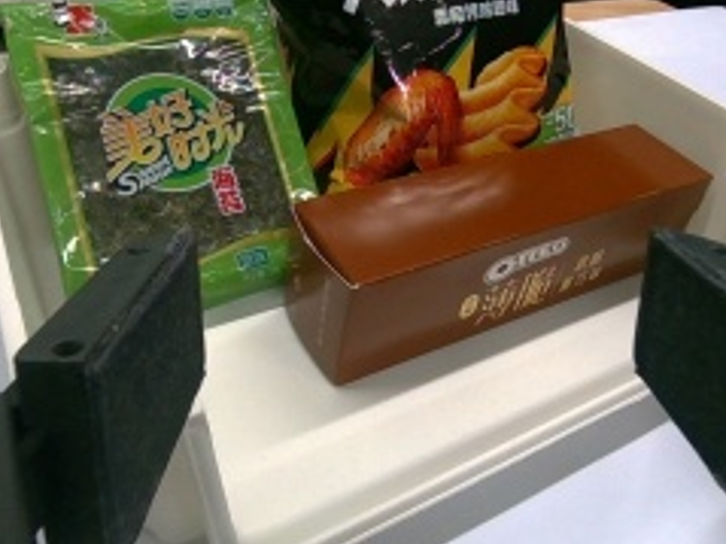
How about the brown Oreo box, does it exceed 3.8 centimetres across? yes
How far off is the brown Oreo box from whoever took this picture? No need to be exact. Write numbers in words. twenty-three centimetres
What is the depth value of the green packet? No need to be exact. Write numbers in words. twenty-six centimetres
